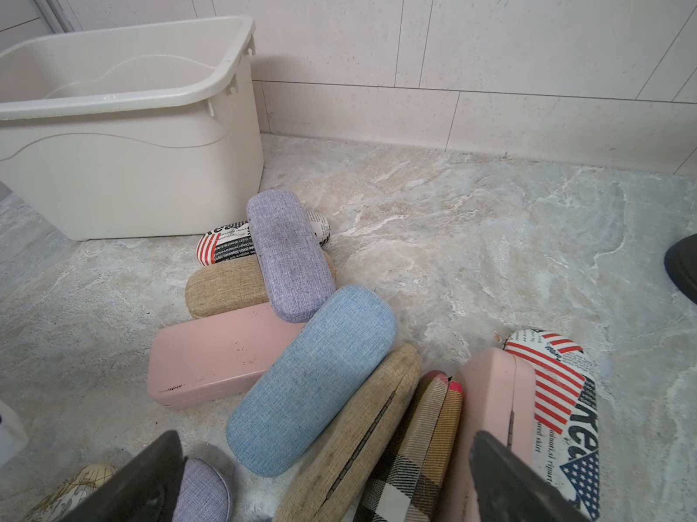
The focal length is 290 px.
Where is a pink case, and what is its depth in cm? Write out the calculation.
Location: (211, 356)
Opposite edges: (215, 315), (235, 393)
Apparent size = sqrt((235 - 215)^2 + (393 - 315)^2) = 81 px
Physical size: about 7.2 cm
Depth = focal length * physical size / apparent size = 290 * 7.2 / 81 = 25.8 cm
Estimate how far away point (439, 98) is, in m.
0.449
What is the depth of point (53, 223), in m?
0.385
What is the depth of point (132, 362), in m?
0.305
